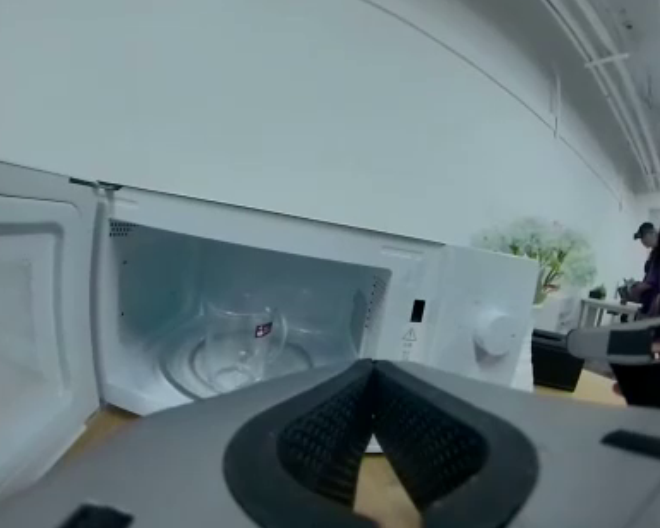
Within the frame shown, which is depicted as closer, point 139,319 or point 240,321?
point 240,321

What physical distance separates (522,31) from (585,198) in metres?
1.697

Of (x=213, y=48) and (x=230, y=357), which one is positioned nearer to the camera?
(x=230, y=357)

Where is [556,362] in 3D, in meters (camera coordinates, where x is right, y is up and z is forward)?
(0.470, -0.228, 0.416)

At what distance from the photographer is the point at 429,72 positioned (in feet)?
3.464

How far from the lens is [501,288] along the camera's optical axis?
0.675 ft

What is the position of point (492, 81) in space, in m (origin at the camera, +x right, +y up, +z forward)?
(1.011, 1.158, 1.192)

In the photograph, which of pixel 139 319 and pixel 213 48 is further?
pixel 213 48

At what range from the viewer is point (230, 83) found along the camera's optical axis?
0.821 meters

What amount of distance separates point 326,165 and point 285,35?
0.594 m

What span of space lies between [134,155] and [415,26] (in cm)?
144.3

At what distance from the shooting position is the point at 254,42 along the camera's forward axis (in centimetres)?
80.8

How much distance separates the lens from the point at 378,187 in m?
1.079

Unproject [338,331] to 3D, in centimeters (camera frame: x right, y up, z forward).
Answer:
(1.6, -13.6, 51.6)

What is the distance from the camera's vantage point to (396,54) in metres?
0.987

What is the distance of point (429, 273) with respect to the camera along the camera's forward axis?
23.4cm

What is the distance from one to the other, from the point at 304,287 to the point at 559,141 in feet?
8.017

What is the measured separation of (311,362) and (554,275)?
35.9 cm

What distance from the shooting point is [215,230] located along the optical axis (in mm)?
227

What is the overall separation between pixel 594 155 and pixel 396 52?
102.69 inches

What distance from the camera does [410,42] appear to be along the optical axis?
994 mm

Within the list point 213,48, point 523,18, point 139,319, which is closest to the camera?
point 139,319

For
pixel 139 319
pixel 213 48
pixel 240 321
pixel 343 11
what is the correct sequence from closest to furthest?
pixel 240 321
pixel 139 319
pixel 213 48
pixel 343 11
